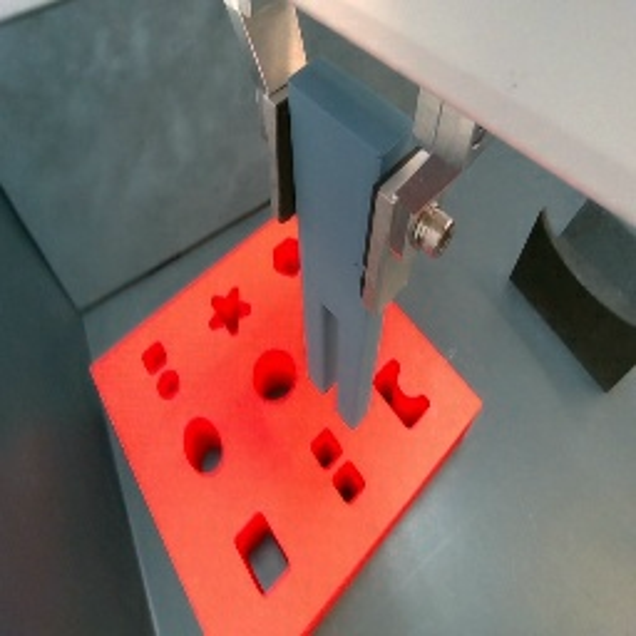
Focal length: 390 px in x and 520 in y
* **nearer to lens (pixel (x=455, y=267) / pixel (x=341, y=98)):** pixel (x=341, y=98)
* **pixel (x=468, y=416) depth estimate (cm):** 29.7
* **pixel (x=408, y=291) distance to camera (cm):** 40.9
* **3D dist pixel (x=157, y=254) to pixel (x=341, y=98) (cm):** 35.9
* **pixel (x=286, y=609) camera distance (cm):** 24.7
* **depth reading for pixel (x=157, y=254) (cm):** 43.0
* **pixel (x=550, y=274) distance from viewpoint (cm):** 36.5
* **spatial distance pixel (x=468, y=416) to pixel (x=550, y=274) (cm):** 15.3
